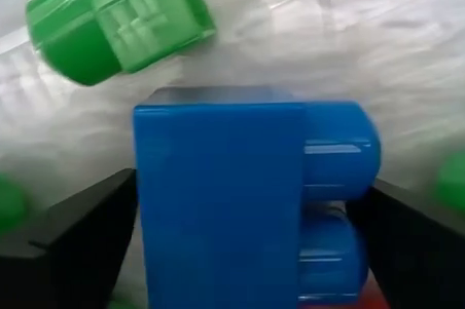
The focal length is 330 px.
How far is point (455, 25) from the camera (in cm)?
9.6
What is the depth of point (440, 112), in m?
0.10
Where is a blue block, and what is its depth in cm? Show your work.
Pixel: (218, 197)
Edges: (139, 198), (357, 198)
Apparent size = 357 − 139 = 218 px
Actual size ≈ 5.5 cm
Depth = focal length × actual size / apparent size = 330 × 5.5 / 218 = 8.3 cm
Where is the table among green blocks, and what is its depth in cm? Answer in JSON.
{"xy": [74, 129], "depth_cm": 10.9}
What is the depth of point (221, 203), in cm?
7.6
